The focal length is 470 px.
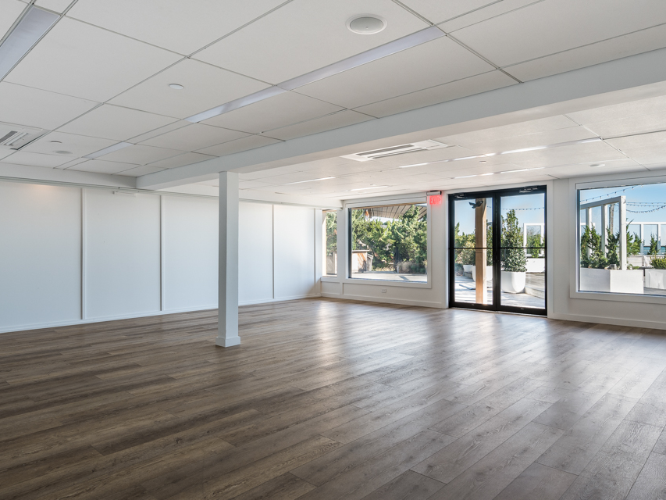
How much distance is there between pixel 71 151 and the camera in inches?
250

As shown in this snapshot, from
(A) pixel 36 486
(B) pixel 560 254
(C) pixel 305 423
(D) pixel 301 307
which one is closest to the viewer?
(A) pixel 36 486

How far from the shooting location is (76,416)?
151 inches

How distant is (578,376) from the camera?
4.76 m

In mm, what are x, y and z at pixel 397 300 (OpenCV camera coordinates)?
(1556, 1219, 11330)

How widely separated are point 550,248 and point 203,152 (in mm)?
6559

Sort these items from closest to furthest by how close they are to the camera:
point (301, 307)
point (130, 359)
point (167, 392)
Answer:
1. point (167, 392)
2. point (130, 359)
3. point (301, 307)

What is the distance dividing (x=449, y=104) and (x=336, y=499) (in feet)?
10.6

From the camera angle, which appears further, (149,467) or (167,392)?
(167,392)

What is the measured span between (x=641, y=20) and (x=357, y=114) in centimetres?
243

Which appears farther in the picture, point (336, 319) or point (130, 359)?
point (336, 319)

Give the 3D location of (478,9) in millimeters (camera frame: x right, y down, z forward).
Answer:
(798, -1318, 2556)

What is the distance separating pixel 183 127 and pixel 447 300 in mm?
7203

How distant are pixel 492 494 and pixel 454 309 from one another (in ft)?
25.6

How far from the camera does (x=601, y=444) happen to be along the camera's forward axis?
10.3 feet

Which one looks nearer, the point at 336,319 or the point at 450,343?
the point at 450,343

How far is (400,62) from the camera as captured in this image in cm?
328

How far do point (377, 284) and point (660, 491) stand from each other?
368 inches

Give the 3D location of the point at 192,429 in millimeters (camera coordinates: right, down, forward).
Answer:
(-1039, 1327, 3505)

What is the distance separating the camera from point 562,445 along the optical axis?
10.2 ft

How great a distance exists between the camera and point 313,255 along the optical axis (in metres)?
12.9

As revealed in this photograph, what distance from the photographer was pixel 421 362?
5.42m

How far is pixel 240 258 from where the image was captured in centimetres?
1101
